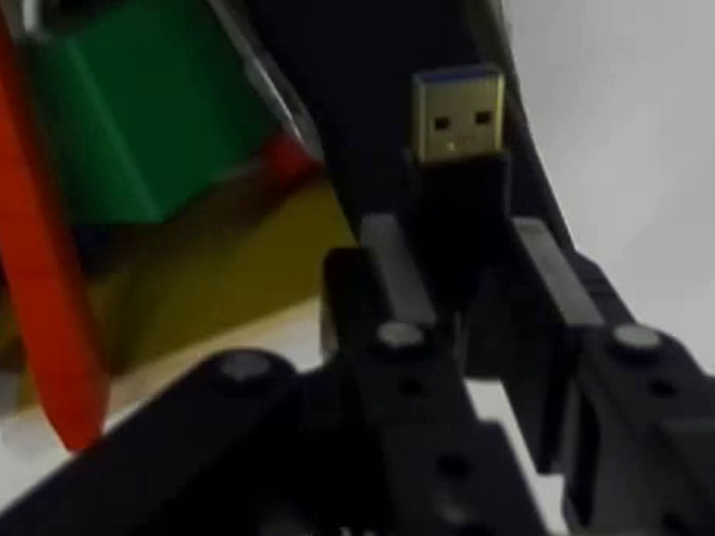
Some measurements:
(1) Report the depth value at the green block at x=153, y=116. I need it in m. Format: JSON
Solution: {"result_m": 0.263}
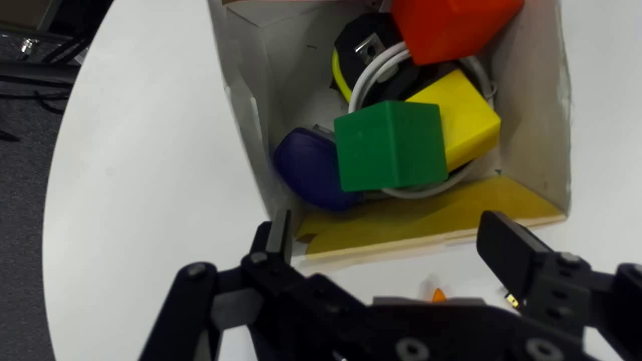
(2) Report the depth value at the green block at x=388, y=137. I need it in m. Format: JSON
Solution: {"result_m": 0.195}
